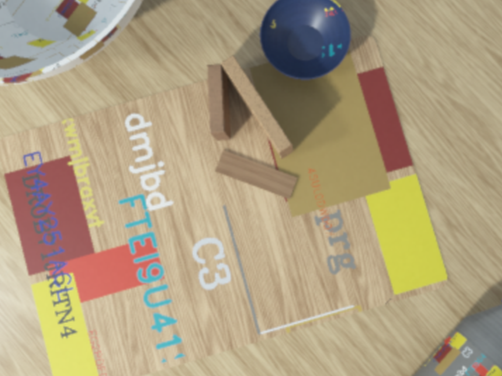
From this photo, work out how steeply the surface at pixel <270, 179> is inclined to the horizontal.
0 degrees
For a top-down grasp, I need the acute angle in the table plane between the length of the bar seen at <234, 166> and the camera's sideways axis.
21 degrees
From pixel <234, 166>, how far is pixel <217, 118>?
0.059 meters
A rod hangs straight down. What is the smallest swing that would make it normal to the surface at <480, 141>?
0 degrees
